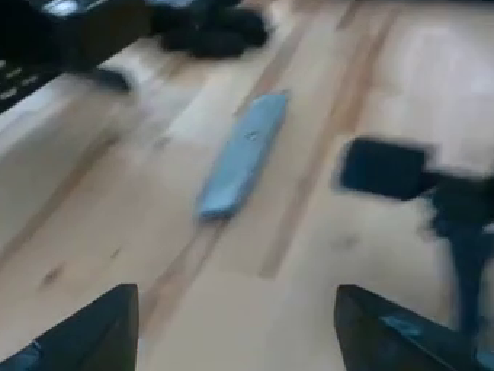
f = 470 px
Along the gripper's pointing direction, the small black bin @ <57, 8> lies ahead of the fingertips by 22.1 cm.
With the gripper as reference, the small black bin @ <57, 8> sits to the left.
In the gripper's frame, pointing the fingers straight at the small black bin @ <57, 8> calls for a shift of 9.7 cm left and 8.1 cm up.
